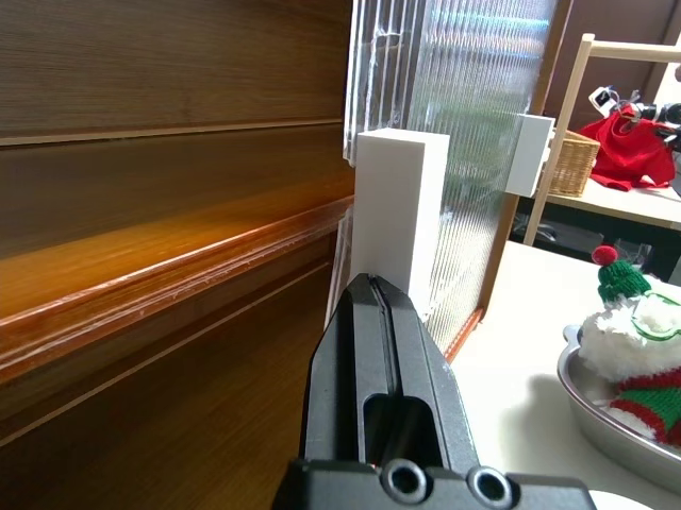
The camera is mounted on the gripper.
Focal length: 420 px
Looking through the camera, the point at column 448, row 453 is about 6.1 centimetres away.
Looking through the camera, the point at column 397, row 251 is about 10.3 centimetres away.
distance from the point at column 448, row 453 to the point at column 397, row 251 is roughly 5.2 centimetres
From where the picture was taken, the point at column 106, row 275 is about 11.2 centimetres away.
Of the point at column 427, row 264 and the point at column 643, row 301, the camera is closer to the point at column 427, row 264.
